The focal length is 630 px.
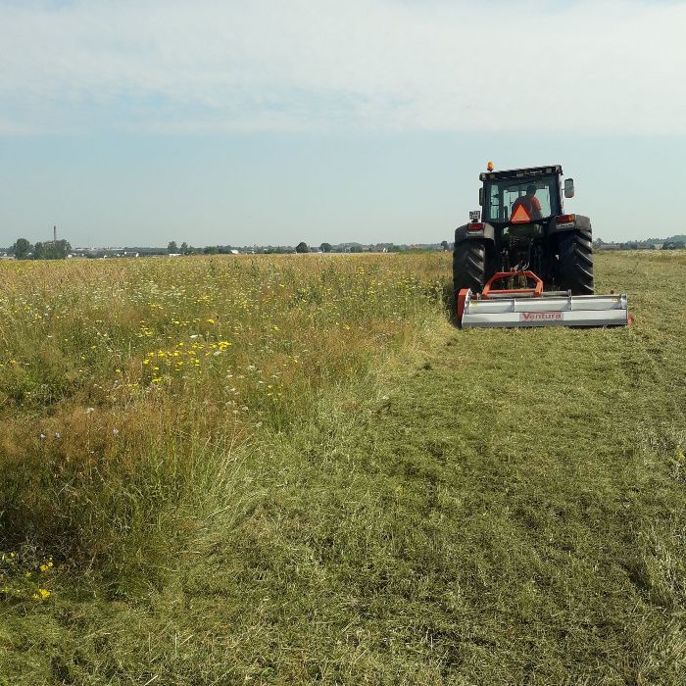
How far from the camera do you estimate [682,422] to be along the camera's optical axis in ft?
14.2

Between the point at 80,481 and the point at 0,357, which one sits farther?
the point at 0,357

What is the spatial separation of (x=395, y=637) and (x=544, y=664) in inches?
20.6

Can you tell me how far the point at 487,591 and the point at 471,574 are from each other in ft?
0.38

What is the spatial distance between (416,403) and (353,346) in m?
1.25

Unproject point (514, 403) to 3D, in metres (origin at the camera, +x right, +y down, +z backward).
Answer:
(1.33, 0.47, -4.86)

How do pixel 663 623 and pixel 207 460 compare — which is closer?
pixel 663 623

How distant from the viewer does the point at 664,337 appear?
277 inches

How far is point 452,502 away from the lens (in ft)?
10.7

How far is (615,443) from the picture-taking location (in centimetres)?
400

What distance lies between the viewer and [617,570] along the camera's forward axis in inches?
104

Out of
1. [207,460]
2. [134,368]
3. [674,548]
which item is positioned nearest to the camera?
[674,548]

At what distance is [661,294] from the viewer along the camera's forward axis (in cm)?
1060

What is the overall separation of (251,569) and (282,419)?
5.38 feet

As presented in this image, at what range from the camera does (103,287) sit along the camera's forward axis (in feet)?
26.1

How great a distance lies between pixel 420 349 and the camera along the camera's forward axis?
6781 millimetres

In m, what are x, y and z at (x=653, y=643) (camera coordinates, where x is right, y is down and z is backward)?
(1.10, 1.07, -2.22)

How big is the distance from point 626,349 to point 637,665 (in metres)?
4.96

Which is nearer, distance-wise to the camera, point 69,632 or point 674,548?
point 69,632

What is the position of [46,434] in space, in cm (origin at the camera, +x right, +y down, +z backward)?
(-148, 46, -313)

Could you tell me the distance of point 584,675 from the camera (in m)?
2.11

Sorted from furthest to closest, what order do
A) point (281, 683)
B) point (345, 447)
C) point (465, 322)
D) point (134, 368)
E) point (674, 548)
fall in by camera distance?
point (465, 322), point (134, 368), point (345, 447), point (674, 548), point (281, 683)

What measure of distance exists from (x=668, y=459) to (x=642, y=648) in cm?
178
